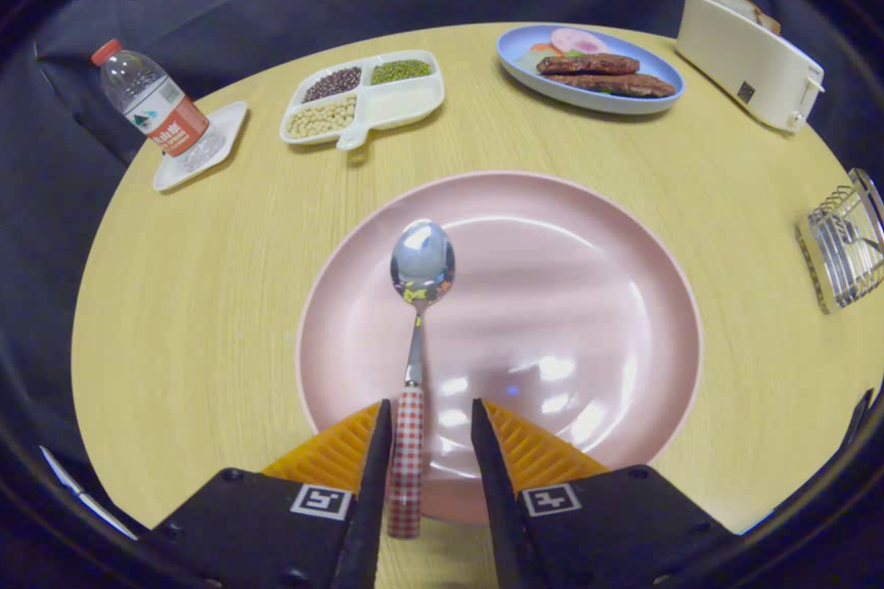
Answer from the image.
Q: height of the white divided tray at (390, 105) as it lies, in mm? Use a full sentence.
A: In this pose, the height of the white divided tray at (390, 105) is 26 mm.
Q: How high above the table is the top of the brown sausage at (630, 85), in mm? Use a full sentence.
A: Measured up from the table, the highest point of the brown sausage at (630, 85) is at 41 mm.
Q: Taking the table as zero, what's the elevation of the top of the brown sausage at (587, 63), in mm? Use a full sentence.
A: The top of the brown sausage at (587, 63) is 47 mm above the table.
